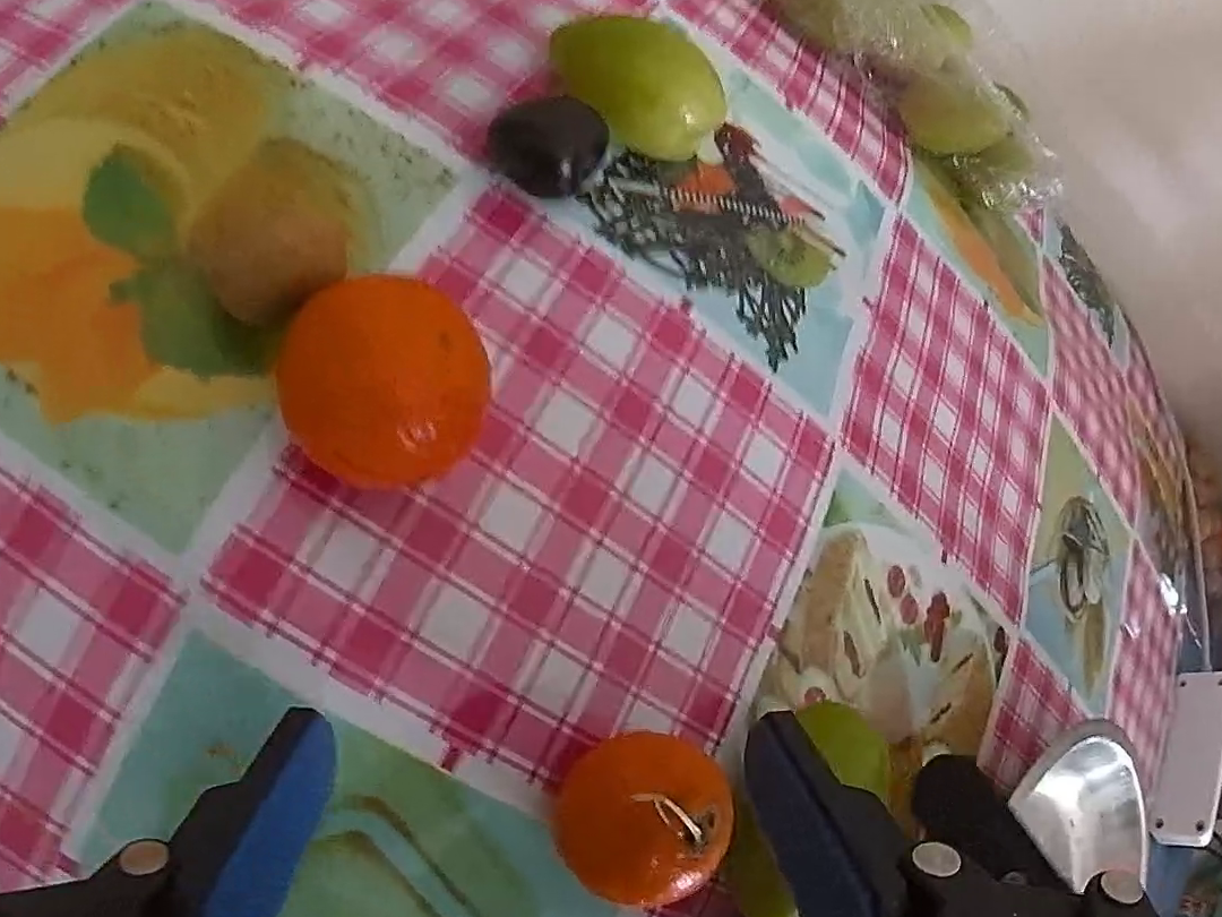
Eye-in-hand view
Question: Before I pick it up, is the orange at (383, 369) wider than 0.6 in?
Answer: yes

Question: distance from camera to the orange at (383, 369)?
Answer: 4.4 in

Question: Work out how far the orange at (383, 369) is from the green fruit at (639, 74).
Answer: 4.6 in

